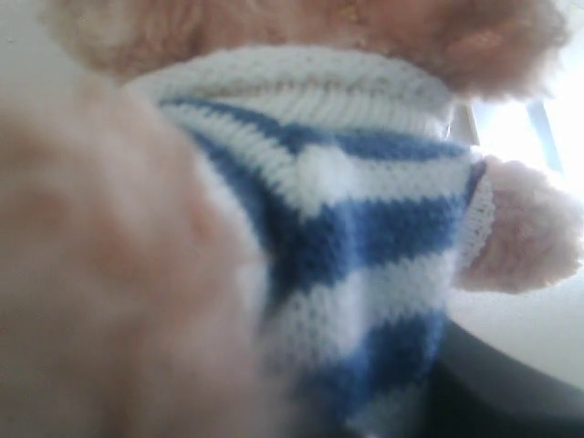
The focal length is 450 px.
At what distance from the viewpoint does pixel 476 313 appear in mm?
341

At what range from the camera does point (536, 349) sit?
36.8 centimetres

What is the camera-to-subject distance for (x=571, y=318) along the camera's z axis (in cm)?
42.2

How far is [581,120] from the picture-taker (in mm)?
670

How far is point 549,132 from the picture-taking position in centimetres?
58.1

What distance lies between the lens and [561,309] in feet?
1.369

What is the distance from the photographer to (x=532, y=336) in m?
0.372

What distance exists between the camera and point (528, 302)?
389 millimetres

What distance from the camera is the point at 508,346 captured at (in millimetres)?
347
